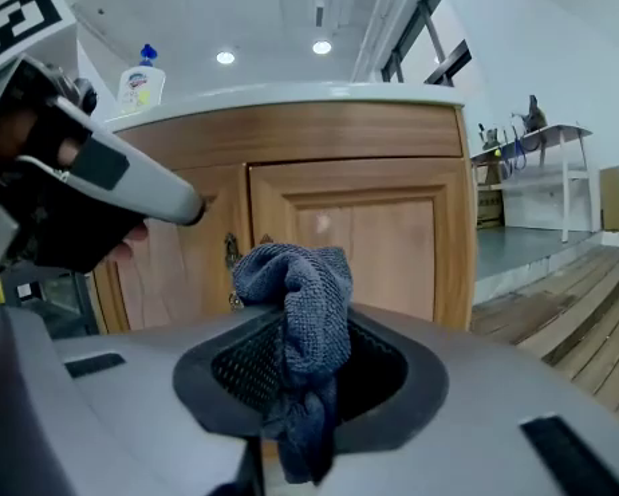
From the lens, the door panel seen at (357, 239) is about 230mm away.
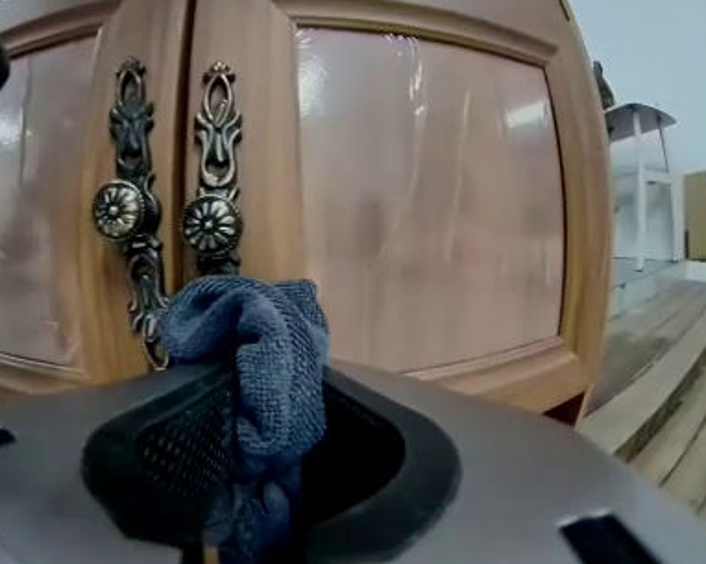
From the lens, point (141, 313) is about 95mm away.
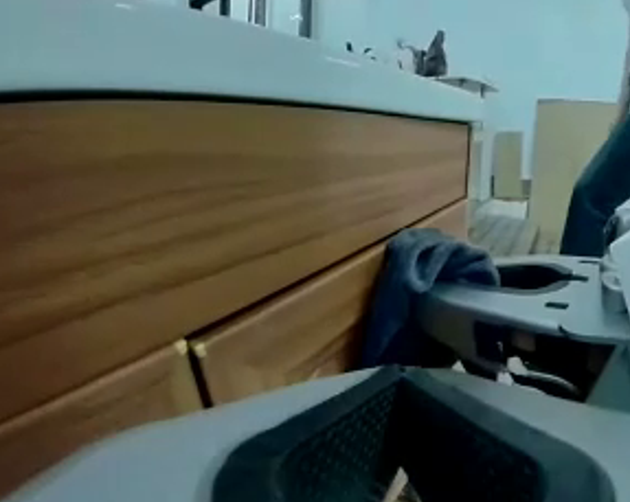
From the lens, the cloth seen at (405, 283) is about 168mm away.
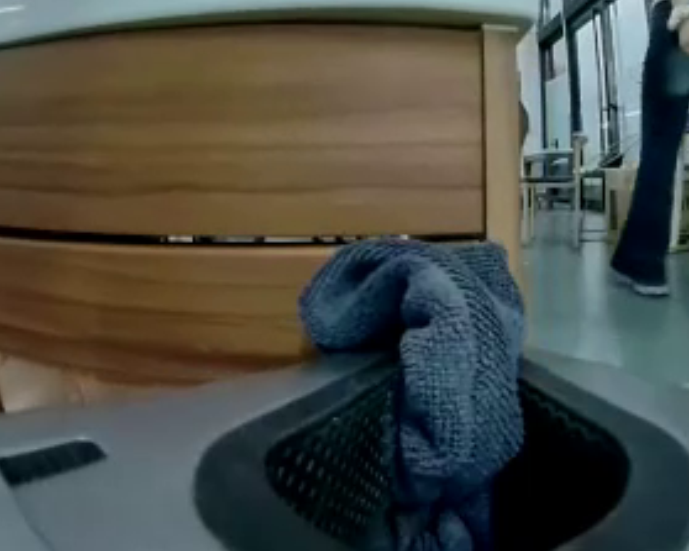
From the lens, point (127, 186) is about 123mm away.
